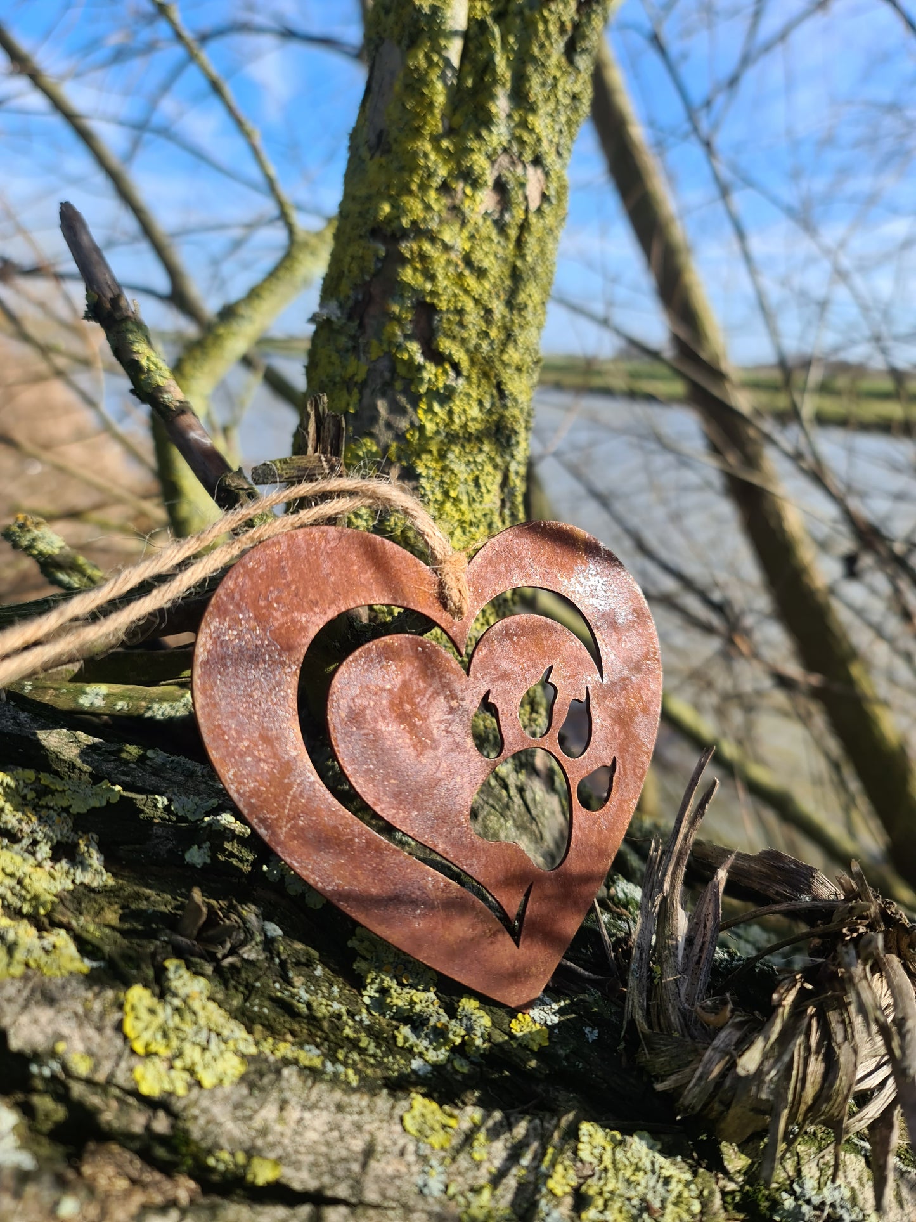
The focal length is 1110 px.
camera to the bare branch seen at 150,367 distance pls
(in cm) Depth: 26.5 cm.
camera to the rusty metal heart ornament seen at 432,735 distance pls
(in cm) Depth: 24.0 cm.
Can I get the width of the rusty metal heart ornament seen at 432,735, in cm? Somewhere near 10.3 cm.
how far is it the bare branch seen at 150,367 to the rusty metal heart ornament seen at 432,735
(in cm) Around 11.1 cm, point to point.
